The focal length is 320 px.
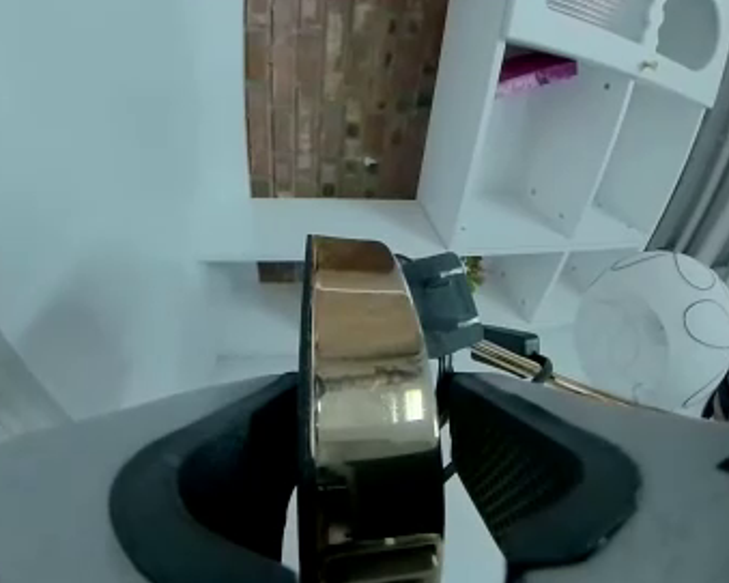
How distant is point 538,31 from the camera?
0.348 metres

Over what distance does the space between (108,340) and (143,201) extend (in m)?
0.192

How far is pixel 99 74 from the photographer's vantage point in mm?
246

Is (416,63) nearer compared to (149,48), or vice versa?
(149,48)

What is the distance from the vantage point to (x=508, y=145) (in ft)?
2.432

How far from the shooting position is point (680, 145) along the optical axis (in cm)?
57.0

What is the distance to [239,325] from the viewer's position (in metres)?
0.807

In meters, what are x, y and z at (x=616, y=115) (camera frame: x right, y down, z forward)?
(0.515, -0.333, 0.483)

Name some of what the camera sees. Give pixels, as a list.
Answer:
- pale globe shade (663,332)

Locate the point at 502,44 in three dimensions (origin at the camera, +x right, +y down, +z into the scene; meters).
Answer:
(0.211, -0.367, 0.373)

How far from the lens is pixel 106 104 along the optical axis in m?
0.273

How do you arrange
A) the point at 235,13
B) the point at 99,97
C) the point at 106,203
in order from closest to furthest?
1. the point at 99,97
2. the point at 106,203
3. the point at 235,13

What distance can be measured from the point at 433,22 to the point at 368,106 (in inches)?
10.18

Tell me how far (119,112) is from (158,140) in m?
0.113

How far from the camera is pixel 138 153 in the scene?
0.364m

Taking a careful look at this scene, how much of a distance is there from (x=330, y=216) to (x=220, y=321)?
383 mm

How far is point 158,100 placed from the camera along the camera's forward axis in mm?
385

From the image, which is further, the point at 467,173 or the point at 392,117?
the point at 392,117
